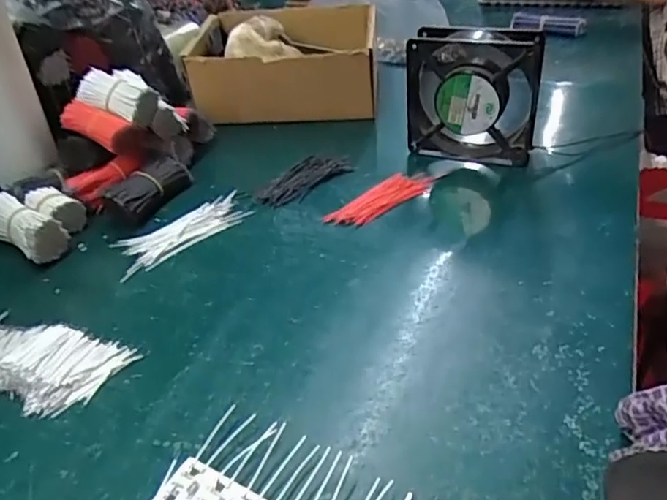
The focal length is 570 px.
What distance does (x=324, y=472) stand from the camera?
30.6 centimetres

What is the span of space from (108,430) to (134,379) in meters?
0.041

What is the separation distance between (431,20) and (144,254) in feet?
1.776

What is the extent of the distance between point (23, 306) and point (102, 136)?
0.635 ft

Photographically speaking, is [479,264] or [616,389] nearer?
[616,389]

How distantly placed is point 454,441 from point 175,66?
0.607 metres

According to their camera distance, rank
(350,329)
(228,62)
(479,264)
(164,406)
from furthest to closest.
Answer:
1. (228,62)
2. (479,264)
3. (350,329)
4. (164,406)

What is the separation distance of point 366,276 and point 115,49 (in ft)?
1.515

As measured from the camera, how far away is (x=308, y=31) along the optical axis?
849 millimetres

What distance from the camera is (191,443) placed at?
33.2 centimetres

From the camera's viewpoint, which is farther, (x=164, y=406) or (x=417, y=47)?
(x=417, y=47)

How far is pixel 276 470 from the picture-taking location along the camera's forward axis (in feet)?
1.014

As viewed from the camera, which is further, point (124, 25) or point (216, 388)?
point (124, 25)

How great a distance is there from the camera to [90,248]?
516mm

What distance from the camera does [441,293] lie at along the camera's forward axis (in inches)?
16.43

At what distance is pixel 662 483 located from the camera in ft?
0.758

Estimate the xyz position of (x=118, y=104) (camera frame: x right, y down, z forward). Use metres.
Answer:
(-0.217, -0.147, 0.574)

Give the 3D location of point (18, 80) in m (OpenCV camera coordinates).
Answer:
(-0.310, -0.168, 0.563)

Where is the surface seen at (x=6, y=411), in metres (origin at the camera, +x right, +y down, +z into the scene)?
(-0.208, 0.102, 0.363)

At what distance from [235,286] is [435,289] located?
0.509 feet

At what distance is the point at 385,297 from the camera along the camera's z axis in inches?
16.48

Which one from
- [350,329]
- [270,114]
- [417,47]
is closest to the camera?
[350,329]

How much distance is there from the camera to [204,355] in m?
0.391
